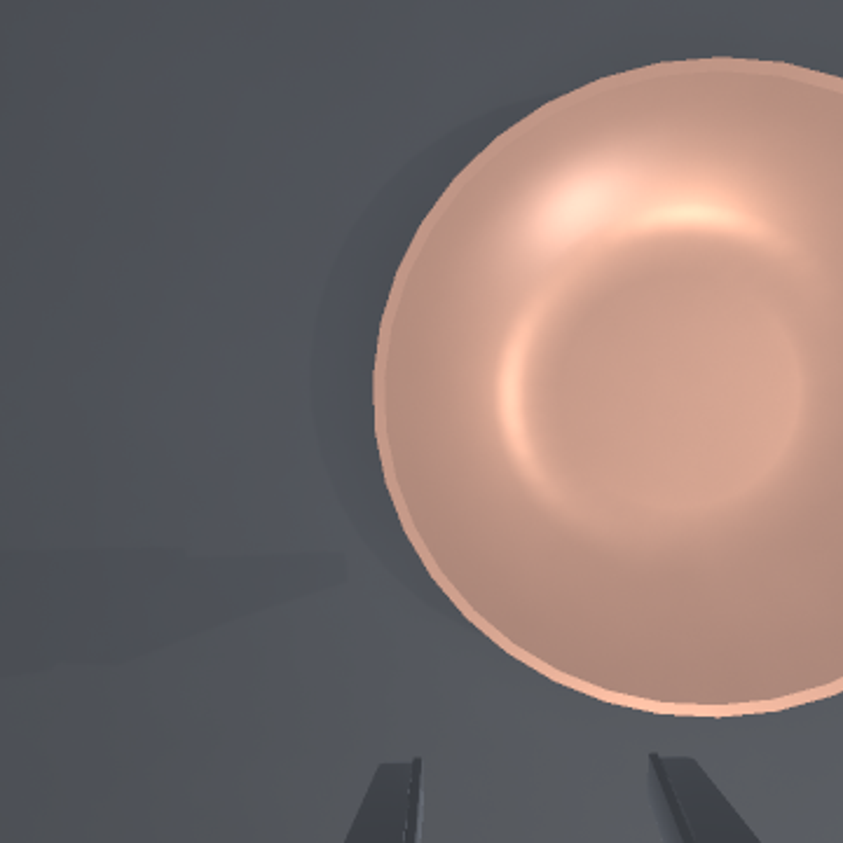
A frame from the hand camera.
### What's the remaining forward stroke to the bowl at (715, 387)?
About 10.1 centimetres.

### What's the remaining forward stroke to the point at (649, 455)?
About 10.2 centimetres.

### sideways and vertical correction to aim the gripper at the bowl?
Right: 5.9 centimetres / up: 4.5 centimetres.

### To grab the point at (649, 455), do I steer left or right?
Right.

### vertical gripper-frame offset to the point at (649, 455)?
Up: 2.6 centimetres.

